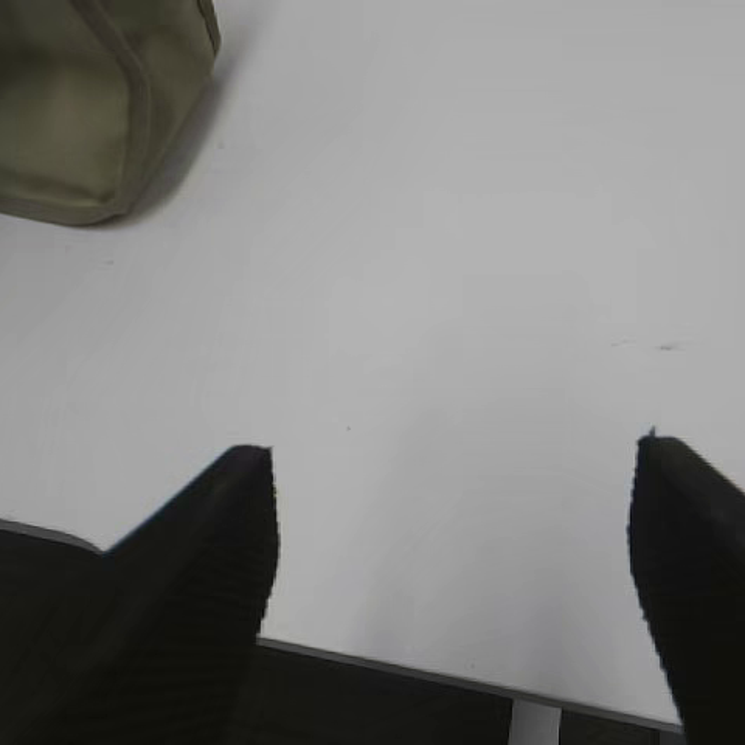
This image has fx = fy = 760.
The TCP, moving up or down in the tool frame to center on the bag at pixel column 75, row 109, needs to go 21 millimeters up.
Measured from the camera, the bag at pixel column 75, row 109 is 387 millimeters away.
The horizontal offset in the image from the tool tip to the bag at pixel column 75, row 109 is 187 millimeters to the left.
